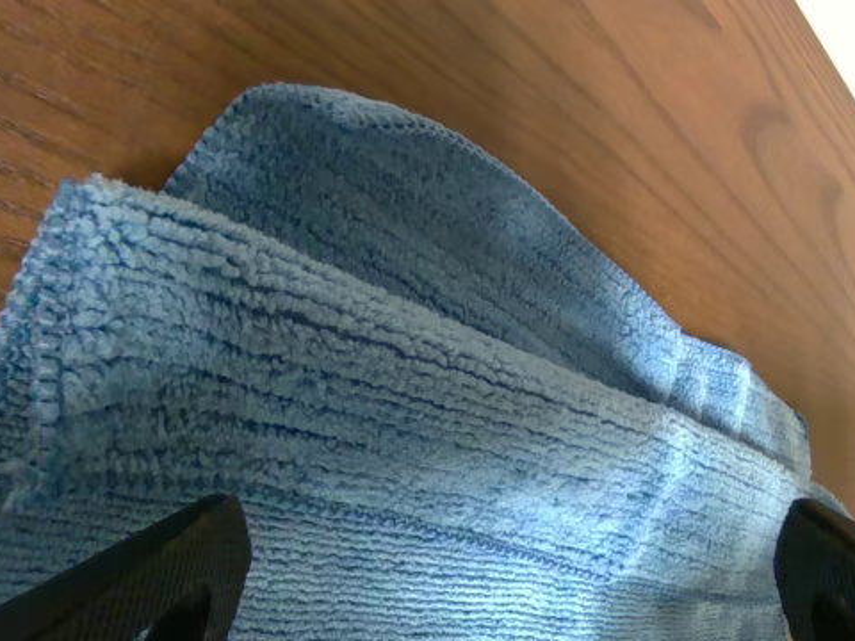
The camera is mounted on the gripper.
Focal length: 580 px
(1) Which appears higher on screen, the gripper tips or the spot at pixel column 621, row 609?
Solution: The gripper tips
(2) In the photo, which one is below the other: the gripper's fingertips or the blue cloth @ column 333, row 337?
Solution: The gripper's fingertips
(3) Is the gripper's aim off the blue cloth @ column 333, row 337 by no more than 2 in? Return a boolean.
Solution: True
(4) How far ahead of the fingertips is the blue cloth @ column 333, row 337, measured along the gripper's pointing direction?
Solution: 2.9 cm
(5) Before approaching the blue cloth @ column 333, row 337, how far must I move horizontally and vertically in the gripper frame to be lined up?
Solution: 3.3 cm to the left; 2.0 cm up
